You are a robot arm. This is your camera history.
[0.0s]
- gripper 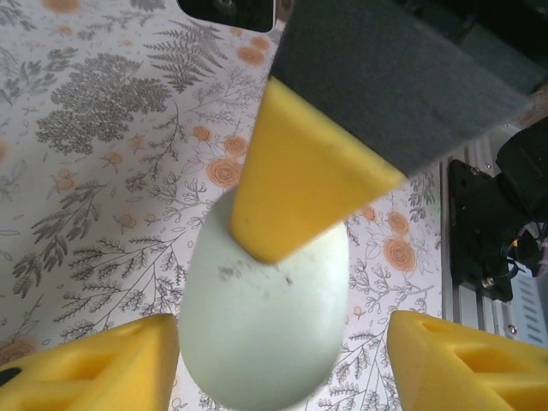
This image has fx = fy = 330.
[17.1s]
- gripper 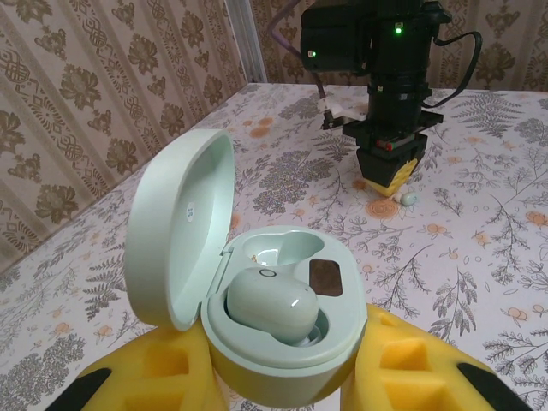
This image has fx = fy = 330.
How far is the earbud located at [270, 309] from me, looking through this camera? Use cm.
About 7.4 cm
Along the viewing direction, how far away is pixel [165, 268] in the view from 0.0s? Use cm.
About 26.9 cm
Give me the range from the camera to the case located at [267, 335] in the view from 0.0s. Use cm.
About 7.7 cm
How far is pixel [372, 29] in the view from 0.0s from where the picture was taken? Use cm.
About 6.9 cm
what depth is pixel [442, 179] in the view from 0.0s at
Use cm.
About 45.4 cm
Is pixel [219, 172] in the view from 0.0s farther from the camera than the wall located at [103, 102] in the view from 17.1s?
Nope
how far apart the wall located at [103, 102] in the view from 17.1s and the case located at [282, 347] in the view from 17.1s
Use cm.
About 63.6 cm
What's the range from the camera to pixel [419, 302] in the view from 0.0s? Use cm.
About 33.0 cm
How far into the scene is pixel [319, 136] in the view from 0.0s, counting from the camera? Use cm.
About 6.7 cm
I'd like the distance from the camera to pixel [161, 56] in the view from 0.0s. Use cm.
About 40.8 cm
